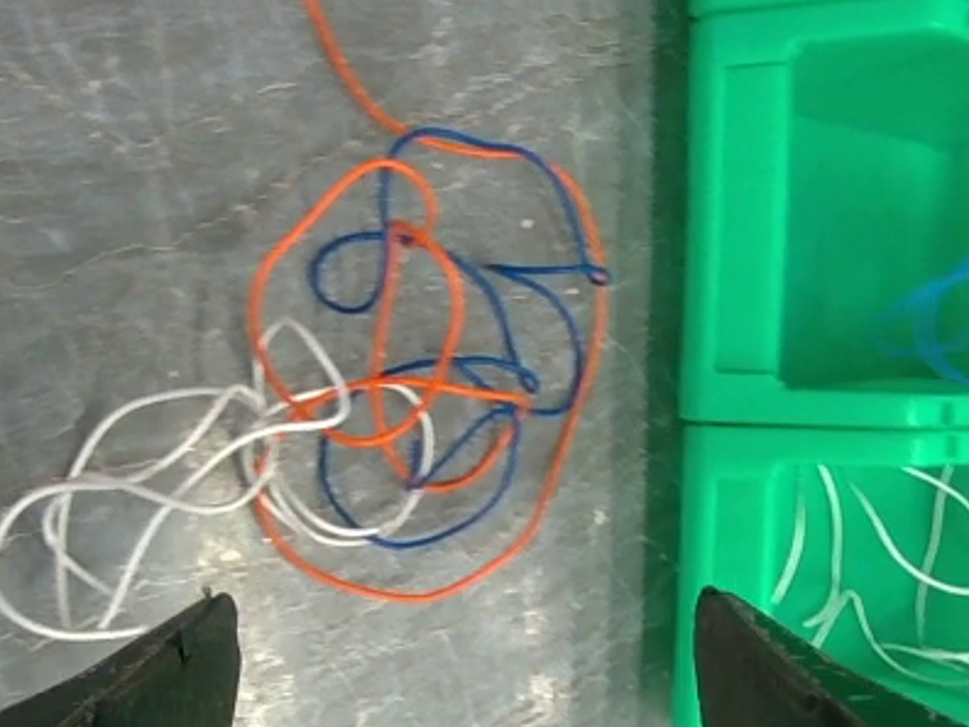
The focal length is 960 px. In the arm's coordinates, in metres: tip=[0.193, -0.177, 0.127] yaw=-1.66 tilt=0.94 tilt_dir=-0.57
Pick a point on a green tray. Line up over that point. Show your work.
Green tray: pixel (872, 135)
Where the gripper would land: (223, 547)
Offset right in the picture ≈ 0.252 m
Offset up in the picture ≈ 0.141 m
Picture right, in the arm's axes = (cos(yaw), sin(yaw)) = (cos(-1.66), sin(-1.66)) = (-0.089, -0.996)
Picture up, in the arm's axes = (-sin(yaw), cos(yaw)) = (0.996, -0.089)
Move = offset right * picture right + offset up * picture up = 0.252 * (-0.089, -0.996) + 0.141 * (0.996, -0.089) = (0.118, -0.264) m
New position = tip + move = (0.193, -0.177) + (0.118, -0.264) = (0.311, -0.441) m
Distance to move = sqrt(0.118^2 + (-0.264)^2) = 0.289 m
Lined up before the move (within 0.02 m)? 0.289 >= 0.02, so no
